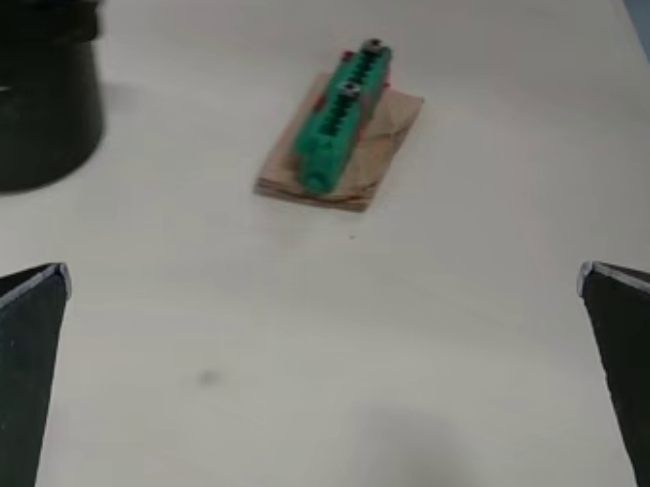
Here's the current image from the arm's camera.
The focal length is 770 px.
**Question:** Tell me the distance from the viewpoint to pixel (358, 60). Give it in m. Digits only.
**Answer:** 0.202

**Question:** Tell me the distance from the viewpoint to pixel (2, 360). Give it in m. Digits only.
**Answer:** 0.076

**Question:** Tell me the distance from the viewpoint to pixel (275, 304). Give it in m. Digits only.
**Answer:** 0.163

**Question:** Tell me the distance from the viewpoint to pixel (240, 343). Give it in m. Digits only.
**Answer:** 0.155

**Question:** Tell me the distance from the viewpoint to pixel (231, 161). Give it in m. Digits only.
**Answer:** 0.194

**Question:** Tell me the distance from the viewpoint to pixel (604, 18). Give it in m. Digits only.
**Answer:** 0.256

